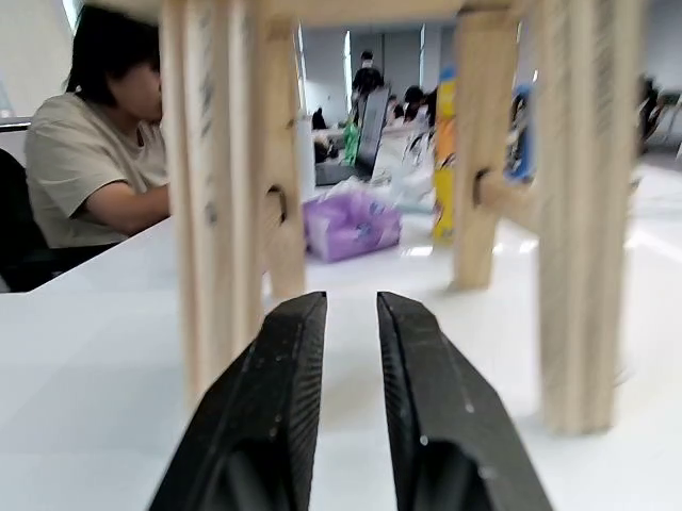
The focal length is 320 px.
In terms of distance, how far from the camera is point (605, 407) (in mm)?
174

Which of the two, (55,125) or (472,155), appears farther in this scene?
(55,125)

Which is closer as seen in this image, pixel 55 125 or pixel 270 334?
pixel 270 334

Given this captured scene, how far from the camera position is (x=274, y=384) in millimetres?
60

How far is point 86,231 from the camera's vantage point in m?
0.776

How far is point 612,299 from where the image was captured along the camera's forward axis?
0.491 feet

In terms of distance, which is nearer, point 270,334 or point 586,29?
point 270,334

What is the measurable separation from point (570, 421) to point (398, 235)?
1.065 feet

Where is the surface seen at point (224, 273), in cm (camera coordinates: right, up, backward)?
(-5.5, 0.2, -14.4)

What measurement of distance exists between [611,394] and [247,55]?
0.234 meters

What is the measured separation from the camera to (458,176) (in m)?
0.258

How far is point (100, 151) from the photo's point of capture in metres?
0.753

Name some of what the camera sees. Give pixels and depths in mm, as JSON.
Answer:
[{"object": "crossbar", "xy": [510, 200], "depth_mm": 206}]

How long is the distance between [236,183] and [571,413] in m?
0.204

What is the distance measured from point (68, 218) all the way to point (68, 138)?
0.178 metres

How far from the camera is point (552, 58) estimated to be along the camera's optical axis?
12.3 centimetres

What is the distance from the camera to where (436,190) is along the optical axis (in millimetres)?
455

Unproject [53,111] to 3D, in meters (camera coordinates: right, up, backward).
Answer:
(-0.679, 0.388, -0.738)
